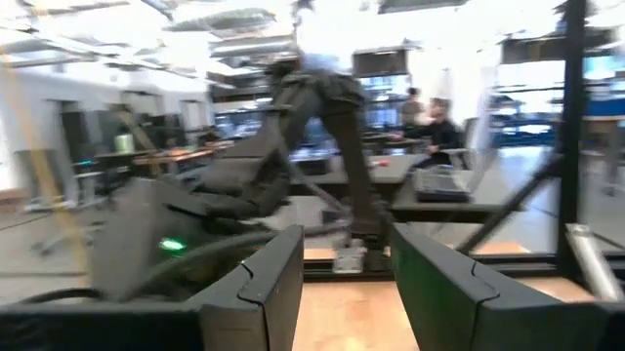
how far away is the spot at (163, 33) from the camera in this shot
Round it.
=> 15 feet
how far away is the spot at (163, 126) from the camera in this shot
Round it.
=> 16 feet
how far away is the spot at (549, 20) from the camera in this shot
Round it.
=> 14 feet
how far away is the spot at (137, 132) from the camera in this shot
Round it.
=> 14 feet
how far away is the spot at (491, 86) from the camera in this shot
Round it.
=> 15 feet
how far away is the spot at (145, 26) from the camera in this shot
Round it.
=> 14 feet
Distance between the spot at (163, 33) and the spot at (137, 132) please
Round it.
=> 5 feet
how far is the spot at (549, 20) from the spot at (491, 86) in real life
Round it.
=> 3 feet
